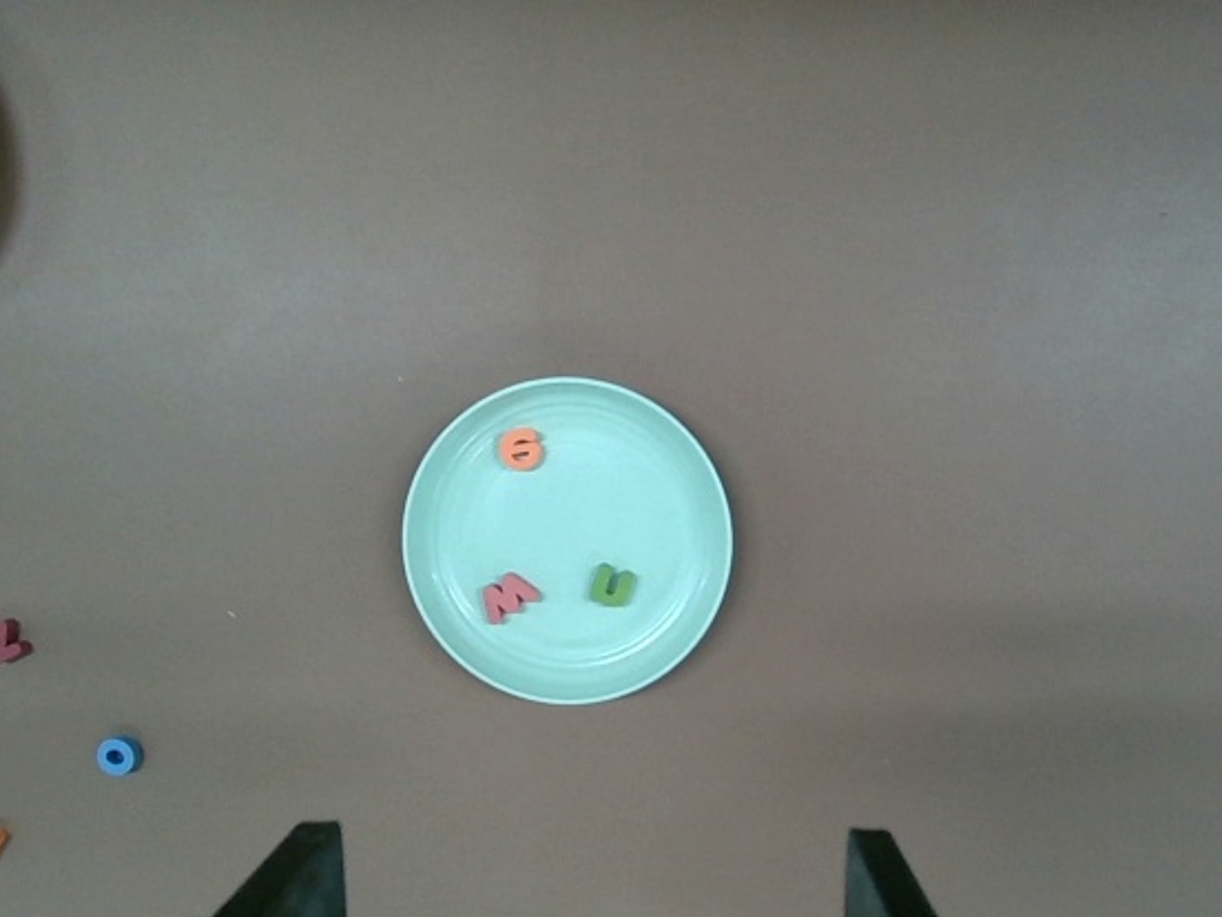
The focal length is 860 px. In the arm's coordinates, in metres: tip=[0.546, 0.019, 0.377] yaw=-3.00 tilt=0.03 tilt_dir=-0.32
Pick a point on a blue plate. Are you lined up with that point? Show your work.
Blue plate: pixel (620, 492)
Spot straight below the gripper: (651, 569)
Offset right in the picture ≈ -0.017 m
Offset up in the picture ≈ 0.048 m
Picture right, in the arm's axes = (cos(yaw), sin(yaw)) = (cos(-3.00), sin(-3.00)) = (-0.990, -0.141)
Picture up, in the arm's axes = (-sin(yaw), cos(yaw)) = (0.141, -0.990)
Move = offset right × picture right + offset up × picture up = -0.017 × (-0.990, -0.141) + 0.048 × (0.141, -0.990) = (0.024, -0.045) m
Goal = tip + move = (0.546, 0.019) + (0.024, -0.045) = (0.570, -0.026) m
Distance to move = √(0.024² + (-0.045)²) = 0.051 m
Lined up (within 0.02 m)? 0.051 ≥ 0.02, so no
